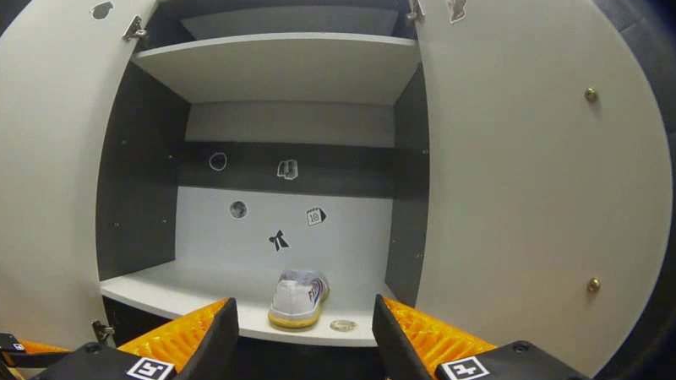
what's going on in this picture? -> a gripper with two orange-padded fingers is facing an open cabinet that has a small white and yellow shoe-like item and a flat round thing on its bottom shelf.
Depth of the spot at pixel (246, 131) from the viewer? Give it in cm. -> 57.0 centimetres
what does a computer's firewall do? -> it filters network traffic to block connections that aren't allowed.
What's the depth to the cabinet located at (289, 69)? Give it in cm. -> 42.4 centimetres
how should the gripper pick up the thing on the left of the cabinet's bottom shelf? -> grip it gently by its sides
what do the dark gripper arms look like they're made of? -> black plastic, probably
